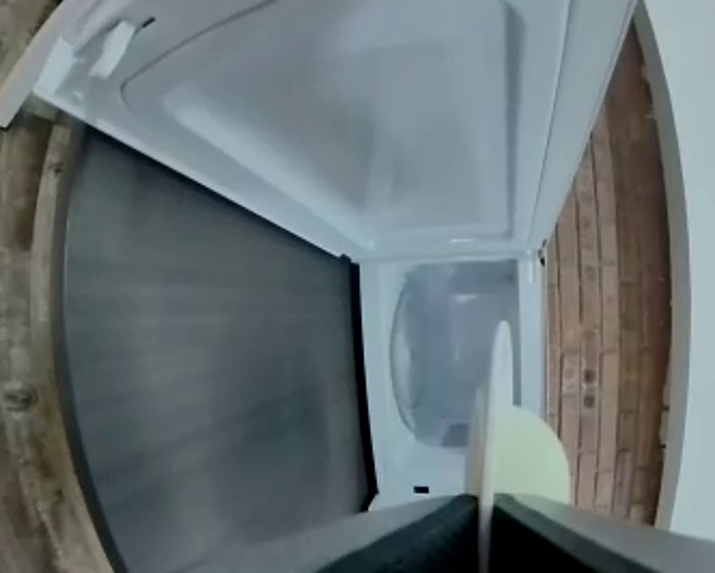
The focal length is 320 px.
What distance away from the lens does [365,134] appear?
0.171 metres

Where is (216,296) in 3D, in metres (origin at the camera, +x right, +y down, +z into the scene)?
(-0.105, 0.005, 0.254)

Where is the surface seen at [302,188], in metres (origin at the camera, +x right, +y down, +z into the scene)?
(-0.040, -0.068, 0.241)

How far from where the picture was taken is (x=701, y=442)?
0.445 metres

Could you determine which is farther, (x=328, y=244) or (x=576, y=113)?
(x=328, y=244)

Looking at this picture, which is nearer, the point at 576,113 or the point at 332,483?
the point at 576,113

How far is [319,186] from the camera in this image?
23.7 cm

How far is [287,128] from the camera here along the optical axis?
0.169m

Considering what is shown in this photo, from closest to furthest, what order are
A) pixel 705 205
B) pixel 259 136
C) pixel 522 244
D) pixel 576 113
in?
pixel 576 113 < pixel 259 136 < pixel 522 244 < pixel 705 205

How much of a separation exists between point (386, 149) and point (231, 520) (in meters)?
0.275

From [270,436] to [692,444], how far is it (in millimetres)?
952

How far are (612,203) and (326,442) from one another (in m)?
0.900

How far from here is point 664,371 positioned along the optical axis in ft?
1.960

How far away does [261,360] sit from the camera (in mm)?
288

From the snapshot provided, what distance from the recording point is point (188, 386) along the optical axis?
220 millimetres

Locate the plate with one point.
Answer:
[500,423]

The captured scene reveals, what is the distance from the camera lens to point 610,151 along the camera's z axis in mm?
714

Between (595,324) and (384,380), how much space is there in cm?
65.8
